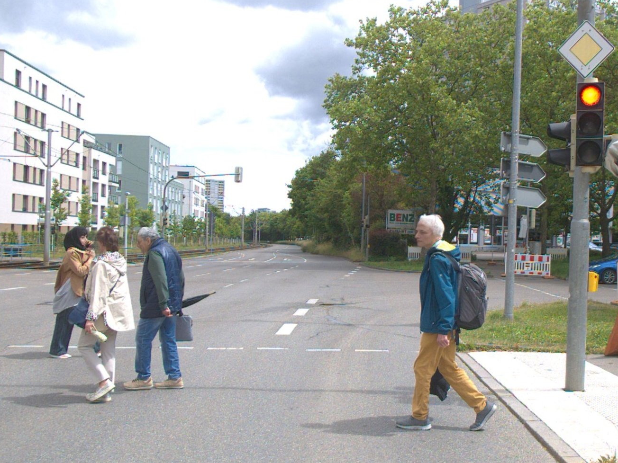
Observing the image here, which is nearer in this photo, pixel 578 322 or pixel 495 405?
pixel 495 405

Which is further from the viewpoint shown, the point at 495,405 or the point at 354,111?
the point at 354,111

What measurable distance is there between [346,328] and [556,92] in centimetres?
2652

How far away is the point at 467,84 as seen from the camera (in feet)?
161

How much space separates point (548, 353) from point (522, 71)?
18.3ft

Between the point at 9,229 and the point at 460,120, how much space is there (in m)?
52.3

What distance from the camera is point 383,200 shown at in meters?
58.2

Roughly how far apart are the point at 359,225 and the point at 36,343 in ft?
160

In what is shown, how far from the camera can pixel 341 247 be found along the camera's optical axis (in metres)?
75.5

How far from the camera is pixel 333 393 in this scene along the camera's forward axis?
7.92m

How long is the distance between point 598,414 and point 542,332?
17.5 ft

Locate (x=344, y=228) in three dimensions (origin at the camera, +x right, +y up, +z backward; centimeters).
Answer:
(328, 22, -7075)

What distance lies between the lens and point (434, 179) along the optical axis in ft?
146

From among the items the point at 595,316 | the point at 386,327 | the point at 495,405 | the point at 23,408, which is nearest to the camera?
the point at 495,405

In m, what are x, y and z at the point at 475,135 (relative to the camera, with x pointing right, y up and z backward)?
(8.47, 4.67, -38.57)

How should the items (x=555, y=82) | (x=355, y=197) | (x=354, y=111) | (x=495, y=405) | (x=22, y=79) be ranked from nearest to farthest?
(x=495, y=405) < (x=555, y=82) < (x=354, y=111) < (x=355, y=197) < (x=22, y=79)

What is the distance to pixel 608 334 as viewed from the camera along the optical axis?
11.7 m

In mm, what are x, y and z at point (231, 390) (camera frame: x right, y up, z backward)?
(-812, -1597, -8092)

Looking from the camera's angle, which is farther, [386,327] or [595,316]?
[595,316]

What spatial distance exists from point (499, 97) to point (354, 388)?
35825 millimetres

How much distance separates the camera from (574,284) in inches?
1169

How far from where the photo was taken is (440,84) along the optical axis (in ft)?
137

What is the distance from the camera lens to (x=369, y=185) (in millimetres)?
58688
